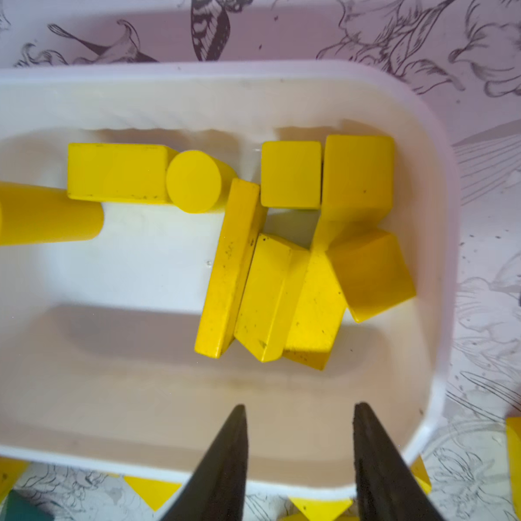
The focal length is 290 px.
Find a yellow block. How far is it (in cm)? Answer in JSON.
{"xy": [245, 215], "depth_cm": 15.1}
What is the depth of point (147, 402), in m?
0.168
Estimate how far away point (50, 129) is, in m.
0.164
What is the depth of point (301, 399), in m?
0.166
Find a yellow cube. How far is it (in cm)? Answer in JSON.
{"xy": [291, 159], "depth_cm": 14.3}
